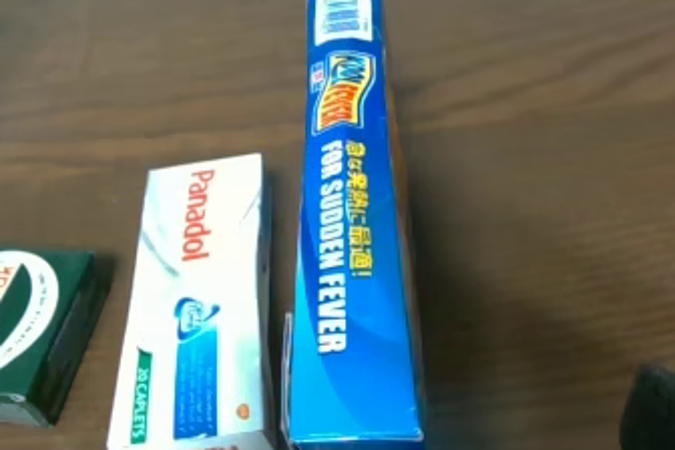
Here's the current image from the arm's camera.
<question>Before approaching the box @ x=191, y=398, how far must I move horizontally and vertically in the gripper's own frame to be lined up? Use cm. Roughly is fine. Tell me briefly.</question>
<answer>Go 3 cm to the left and 8 cm down.</answer>
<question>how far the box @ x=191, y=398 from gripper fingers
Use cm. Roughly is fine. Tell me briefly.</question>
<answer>It measures 12 cm.</answer>
